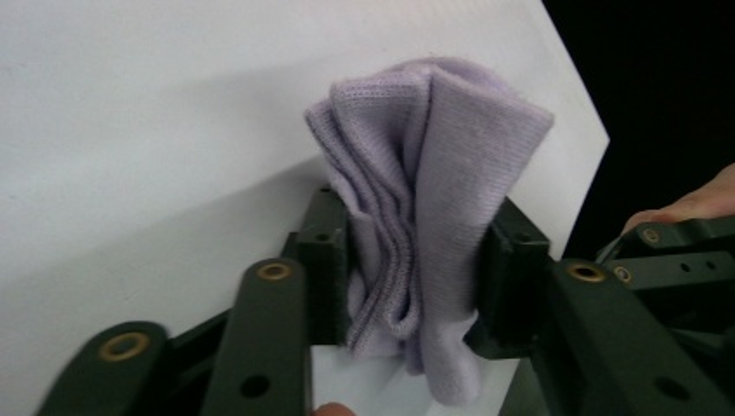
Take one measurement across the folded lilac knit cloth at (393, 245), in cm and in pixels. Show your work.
True size ≈ 7.5 cm
Endpoints: (364, 354), (446, 57)
Size in pixels = √((446 - 364)² + (354 - 57)²) = 308 px
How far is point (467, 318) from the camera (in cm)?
8.8
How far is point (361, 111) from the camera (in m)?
0.080
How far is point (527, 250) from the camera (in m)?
0.074
